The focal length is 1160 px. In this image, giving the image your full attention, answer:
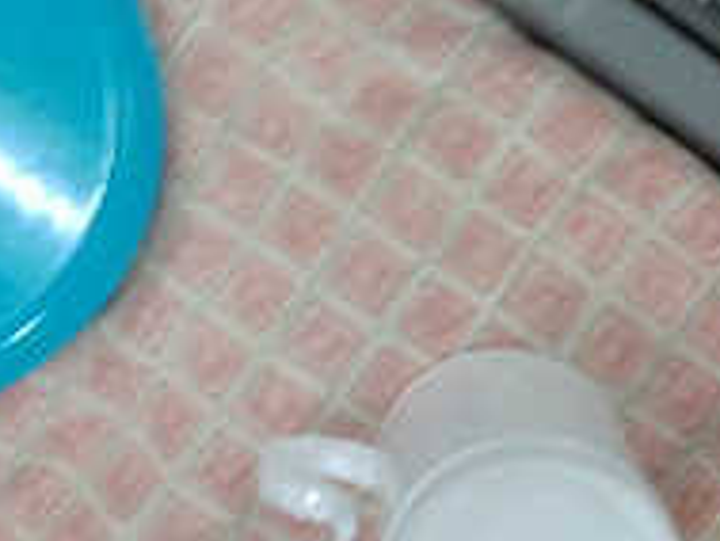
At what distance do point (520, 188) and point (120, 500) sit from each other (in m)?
0.141

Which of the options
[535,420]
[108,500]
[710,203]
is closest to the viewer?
[535,420]

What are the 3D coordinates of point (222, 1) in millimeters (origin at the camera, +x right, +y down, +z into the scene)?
(-36, -71, 307)

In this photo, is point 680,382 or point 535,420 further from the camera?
point 680,382

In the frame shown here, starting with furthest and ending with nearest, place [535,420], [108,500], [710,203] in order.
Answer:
[108,500]
[710,203]
[535,420]

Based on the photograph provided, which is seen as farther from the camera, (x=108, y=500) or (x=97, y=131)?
(x=108, y=500)

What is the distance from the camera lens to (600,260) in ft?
1.023

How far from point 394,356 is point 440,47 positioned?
0.276 ft

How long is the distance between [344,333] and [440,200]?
44mm

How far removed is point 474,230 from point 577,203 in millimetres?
28

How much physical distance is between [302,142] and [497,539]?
12.1cm

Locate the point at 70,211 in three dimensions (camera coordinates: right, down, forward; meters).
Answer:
(-0.076, -0.016, 0.313)

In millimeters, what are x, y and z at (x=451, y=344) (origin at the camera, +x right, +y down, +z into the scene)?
(25, 20, 319)

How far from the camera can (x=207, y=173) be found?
0.314m

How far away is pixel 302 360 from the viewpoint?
0.317m

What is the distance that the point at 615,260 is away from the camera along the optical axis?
31.1 cm

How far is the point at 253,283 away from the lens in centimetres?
31.9

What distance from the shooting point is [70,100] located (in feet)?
1.005

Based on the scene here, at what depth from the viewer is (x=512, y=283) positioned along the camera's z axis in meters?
0.314

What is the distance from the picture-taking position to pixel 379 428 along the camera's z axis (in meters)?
0.322

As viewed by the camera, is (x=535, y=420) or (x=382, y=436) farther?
(x=382, y=436)

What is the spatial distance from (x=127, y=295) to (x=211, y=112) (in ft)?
0.181

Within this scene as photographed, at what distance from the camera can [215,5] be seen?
1.005 ft
